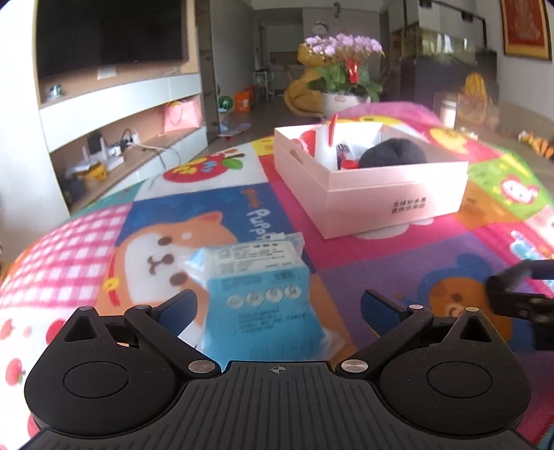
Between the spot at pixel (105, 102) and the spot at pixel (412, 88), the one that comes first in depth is the spot at pixel (105, 102).
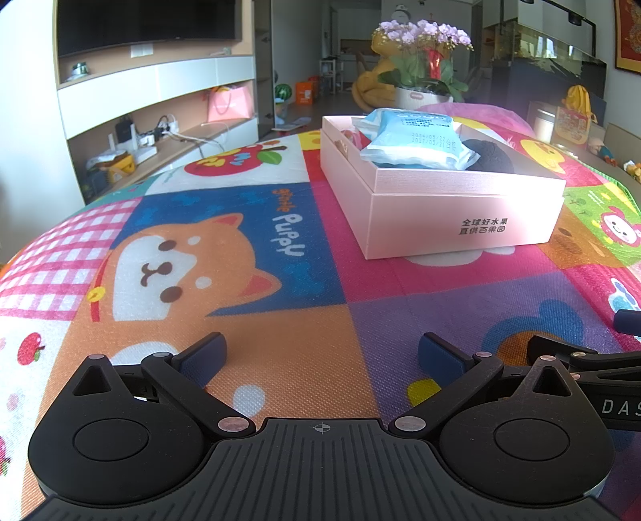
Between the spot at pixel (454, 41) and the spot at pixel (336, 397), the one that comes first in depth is the spot at pixel (336, 397).
